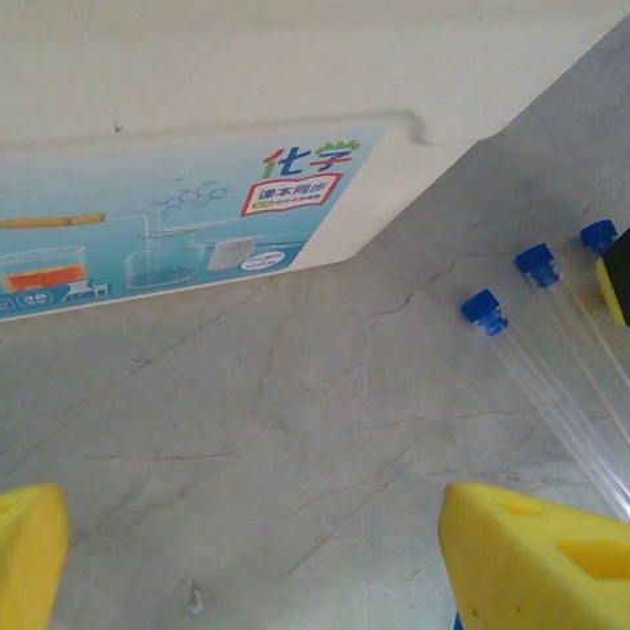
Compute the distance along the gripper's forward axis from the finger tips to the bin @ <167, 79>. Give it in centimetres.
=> 3.6 cm
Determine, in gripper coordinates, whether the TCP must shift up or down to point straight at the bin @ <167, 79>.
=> up
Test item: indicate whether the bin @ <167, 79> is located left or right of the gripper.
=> left
